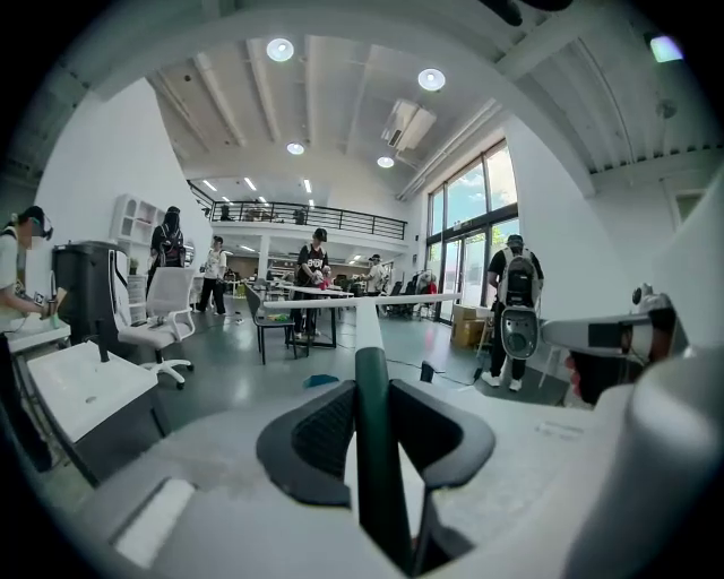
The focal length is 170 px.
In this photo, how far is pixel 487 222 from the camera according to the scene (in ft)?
9.692

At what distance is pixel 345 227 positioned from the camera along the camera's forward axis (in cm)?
585.1

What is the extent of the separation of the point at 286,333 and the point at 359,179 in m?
6.184

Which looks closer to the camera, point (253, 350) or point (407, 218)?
point (253, 350)

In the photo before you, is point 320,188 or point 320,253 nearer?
point 320,253

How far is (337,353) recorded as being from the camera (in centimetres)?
195.1

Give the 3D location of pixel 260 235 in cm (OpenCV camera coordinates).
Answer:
(-366.6, -202.6, 521.0)

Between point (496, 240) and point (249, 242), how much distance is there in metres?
7.683

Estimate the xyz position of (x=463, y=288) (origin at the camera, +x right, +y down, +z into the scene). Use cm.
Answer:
(227.7, -12.0, 371.0)

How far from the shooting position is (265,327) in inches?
55.17

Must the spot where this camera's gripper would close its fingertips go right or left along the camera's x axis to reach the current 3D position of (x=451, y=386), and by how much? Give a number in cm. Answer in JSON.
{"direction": "right", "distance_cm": 80.3}

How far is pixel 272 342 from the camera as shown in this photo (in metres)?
1.982

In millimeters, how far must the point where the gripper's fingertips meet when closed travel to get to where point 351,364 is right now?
1745

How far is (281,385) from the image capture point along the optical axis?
1172mm

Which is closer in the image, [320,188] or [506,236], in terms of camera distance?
[506,236]

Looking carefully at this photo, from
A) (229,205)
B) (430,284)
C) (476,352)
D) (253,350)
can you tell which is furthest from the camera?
(229,205)

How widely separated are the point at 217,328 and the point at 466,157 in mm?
6160

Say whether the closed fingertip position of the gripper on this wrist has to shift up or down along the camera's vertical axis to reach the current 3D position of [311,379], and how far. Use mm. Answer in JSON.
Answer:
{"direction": "down", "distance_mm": 452}

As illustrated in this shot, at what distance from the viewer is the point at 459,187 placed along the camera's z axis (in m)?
3.789

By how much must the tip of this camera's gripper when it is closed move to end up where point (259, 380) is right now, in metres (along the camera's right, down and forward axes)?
(-0.874, 0.650, 1.056)

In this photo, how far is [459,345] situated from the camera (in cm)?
261.3

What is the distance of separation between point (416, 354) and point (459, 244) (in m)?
3.119

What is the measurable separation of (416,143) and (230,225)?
653.8 cm

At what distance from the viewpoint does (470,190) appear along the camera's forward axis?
135.81 inches

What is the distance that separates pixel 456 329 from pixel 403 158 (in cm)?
514.0

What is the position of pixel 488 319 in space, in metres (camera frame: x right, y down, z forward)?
(1.796, 0.377, 2.202)

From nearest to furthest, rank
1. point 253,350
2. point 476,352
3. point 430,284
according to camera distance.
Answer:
point 253,350
point 476,352
point 430,284
